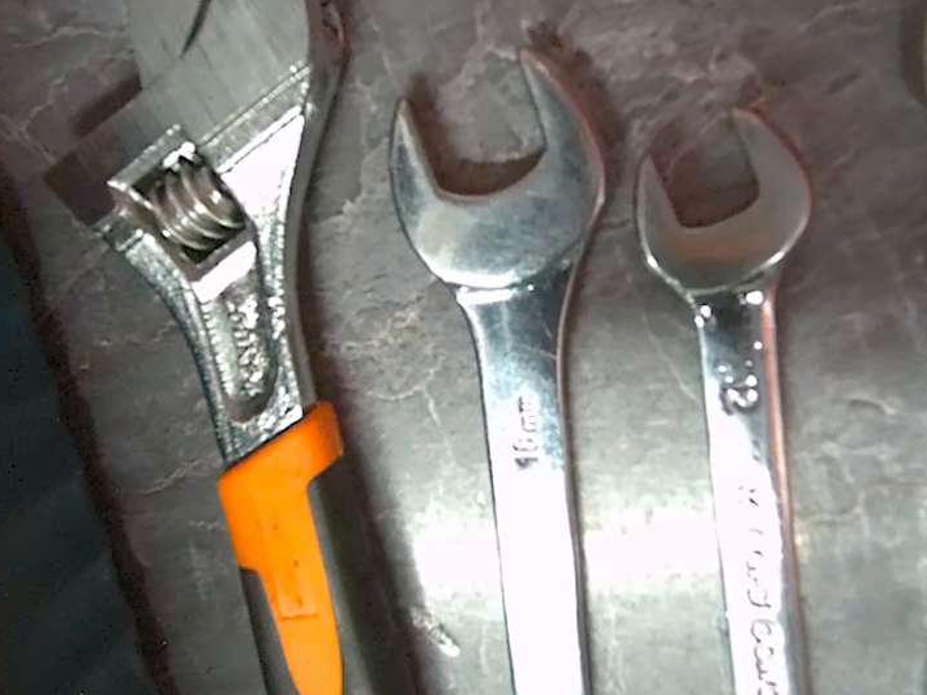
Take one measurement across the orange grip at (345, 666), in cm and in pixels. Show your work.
True size ~ 2.6 cm
Opposite edges: (270, 689), (407, 648)
Size in pixels = sqrt((407 - 270)**2 + (689 - 648)**2) = 143 px
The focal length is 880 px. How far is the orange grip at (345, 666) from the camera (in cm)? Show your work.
Distance = focal length * true size / size in pixels = 880 * 2.6 / 143 = 16.0 cm
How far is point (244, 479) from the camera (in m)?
0.15
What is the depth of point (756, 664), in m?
0.16
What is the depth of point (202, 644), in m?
0.18
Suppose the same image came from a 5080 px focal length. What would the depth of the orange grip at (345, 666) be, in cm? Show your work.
Distance = focal length * true size / size in pixels = 5080 * 2.6 / 143 = 92.4 cm
